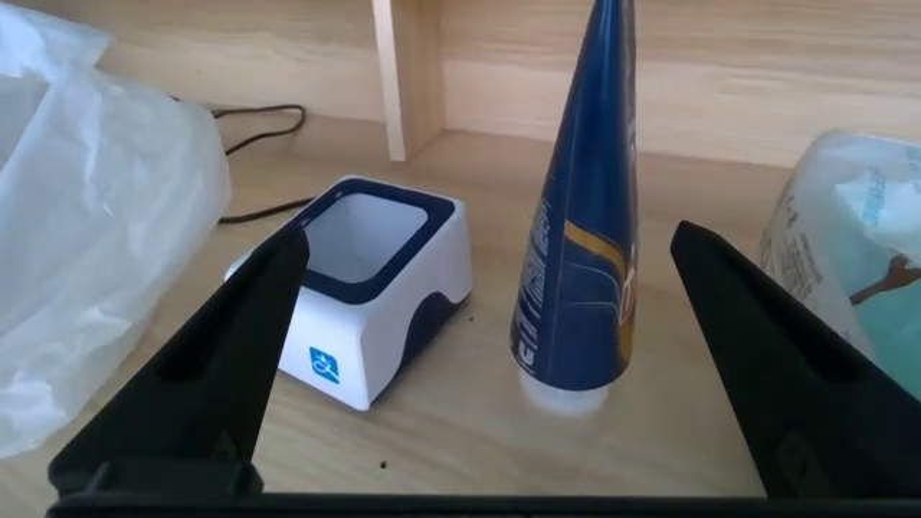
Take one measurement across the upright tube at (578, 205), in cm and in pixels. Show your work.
Physical size ≈ 3.2 cm
Edge pixels: (538, 202), (637, 211)
Size in pixels = √((637 - 538)² + (211 - 202)²) = 99 px
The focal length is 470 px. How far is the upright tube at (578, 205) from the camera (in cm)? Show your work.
Distance from the camera = focal length × physical size / size in pixels = 470 × 3.2 / 99 = 15.2 cm
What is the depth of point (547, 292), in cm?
17.4
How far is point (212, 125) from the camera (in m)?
0.33
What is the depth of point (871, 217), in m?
0.18
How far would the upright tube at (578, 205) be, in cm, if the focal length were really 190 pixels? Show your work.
Distance from the camera = focal length × physical size / size in pixels = 190 × 3.2 / 99 = 6.1 cm
